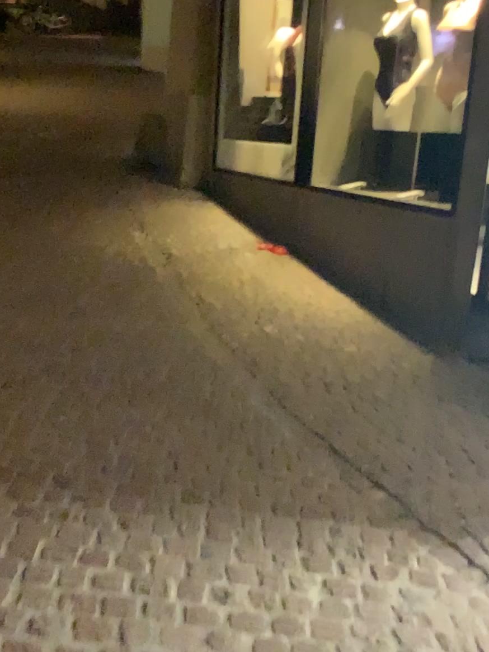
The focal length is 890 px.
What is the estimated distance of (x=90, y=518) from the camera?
267cm

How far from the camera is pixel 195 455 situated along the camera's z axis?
3217 mm

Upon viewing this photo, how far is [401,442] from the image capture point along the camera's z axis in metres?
3.59

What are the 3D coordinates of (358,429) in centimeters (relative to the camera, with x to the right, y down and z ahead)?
(47, 43, 365)

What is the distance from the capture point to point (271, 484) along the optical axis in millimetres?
3101

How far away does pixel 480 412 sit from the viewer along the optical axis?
396cm

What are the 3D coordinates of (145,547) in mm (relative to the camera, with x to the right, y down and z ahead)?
(-291, 650, 2567)

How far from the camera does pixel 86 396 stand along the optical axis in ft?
11.6

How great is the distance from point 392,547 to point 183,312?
2314 millimetres

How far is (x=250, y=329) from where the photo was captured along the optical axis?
472 centimetres

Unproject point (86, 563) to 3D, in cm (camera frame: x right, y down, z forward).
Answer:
(-44, 66, 243)

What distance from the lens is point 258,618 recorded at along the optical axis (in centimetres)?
232

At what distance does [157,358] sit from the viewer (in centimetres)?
410
